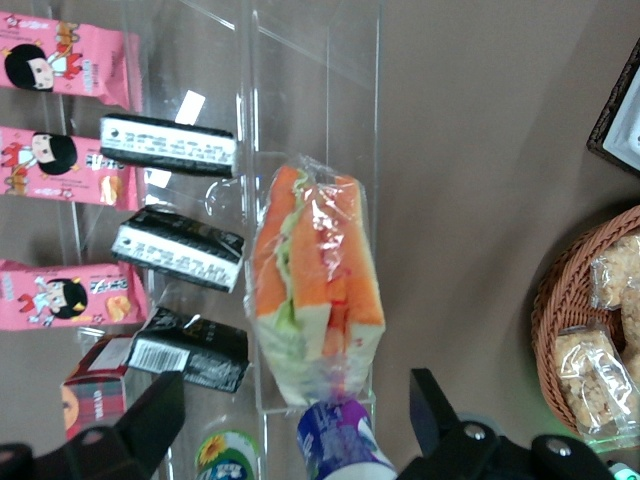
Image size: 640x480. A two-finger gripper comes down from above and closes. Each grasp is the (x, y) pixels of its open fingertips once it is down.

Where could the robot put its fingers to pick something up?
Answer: [[176, 281], [200, 207]]

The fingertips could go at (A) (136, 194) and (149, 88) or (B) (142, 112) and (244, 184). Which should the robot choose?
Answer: A

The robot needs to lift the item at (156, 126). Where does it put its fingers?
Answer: [[177, 188], [185, 107]]

